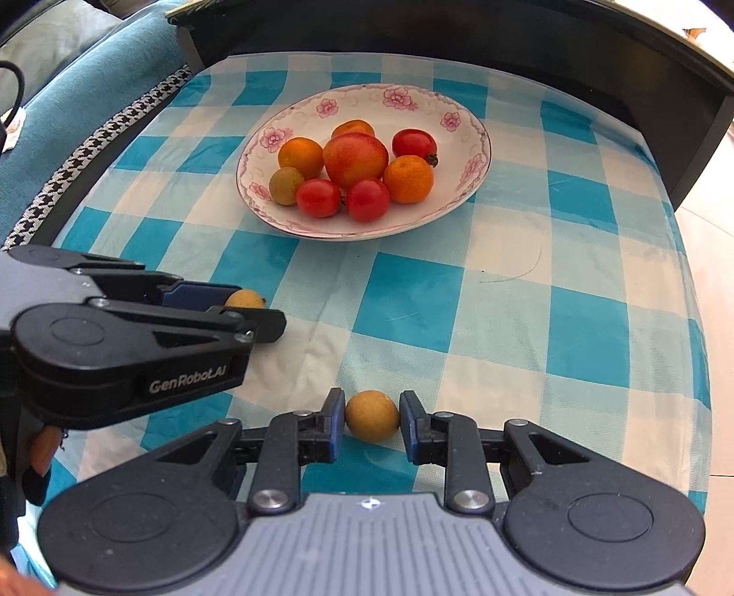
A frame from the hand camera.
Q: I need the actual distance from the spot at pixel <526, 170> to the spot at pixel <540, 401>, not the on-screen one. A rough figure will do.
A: 18 centimetres.
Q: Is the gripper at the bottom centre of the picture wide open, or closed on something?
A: Closed on something
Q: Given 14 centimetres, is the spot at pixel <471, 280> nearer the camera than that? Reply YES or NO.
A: NO.
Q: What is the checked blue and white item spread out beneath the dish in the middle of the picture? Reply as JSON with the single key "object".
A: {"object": "tablecloth"}
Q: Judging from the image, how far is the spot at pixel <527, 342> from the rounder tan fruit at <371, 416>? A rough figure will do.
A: 10 centimetres.
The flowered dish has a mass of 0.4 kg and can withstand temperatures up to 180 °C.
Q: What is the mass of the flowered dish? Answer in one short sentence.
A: The flowered dish has a mass of 0.4 kg.
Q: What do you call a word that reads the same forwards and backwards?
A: A palindrome
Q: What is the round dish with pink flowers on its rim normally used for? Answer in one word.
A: Serving
